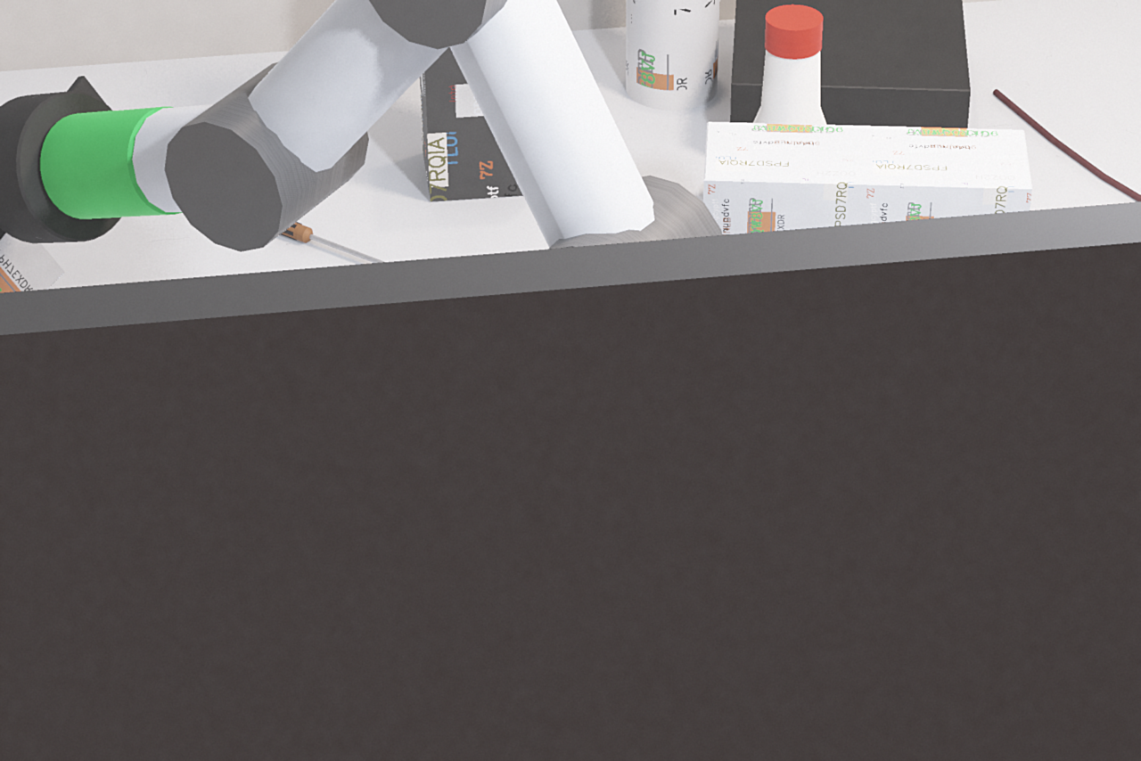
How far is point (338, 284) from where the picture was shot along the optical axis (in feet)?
2.316

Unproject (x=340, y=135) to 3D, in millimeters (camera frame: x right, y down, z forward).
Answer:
(-109, -117, 1323)

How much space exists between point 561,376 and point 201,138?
64.5 centimetres

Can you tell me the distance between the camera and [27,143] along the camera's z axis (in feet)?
4.705

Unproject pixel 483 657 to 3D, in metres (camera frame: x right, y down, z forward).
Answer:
(-0.024, 0.076, 0.766)

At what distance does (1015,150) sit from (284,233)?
53.7cm

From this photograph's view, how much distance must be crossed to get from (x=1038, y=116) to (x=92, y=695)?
1219 mm

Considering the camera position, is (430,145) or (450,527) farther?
(430,145)

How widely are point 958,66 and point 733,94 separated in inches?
5.82

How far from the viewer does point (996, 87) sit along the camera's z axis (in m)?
1.894

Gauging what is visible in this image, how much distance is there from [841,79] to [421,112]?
0.272 meters

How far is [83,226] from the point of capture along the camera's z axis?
1.462 meters

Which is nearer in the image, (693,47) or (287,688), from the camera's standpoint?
(287,688)

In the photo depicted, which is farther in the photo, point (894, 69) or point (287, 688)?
point (894, 69)

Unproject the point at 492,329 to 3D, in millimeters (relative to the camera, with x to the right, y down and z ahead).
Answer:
(-20, -13, 707)

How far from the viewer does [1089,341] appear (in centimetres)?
73.5

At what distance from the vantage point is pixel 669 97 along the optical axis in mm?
1865

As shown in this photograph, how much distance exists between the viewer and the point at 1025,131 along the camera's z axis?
6.044 ft

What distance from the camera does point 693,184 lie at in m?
1.787

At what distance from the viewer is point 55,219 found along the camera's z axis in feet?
4.752
